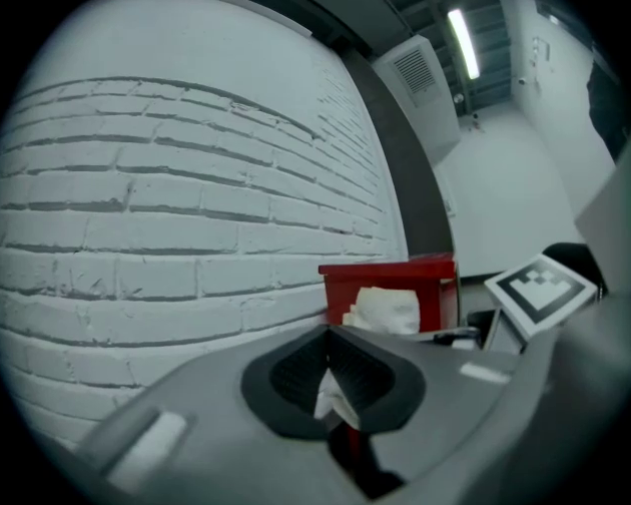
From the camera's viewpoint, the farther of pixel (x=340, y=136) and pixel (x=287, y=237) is pixel (x=340, y=136).
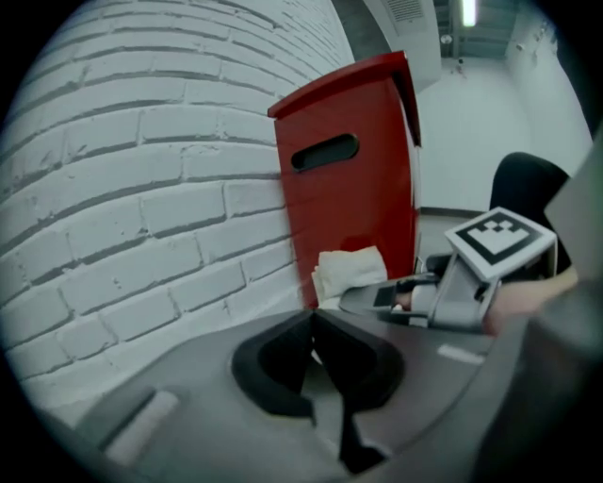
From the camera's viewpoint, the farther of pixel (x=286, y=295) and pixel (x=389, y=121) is pixel (x=286, y=295).
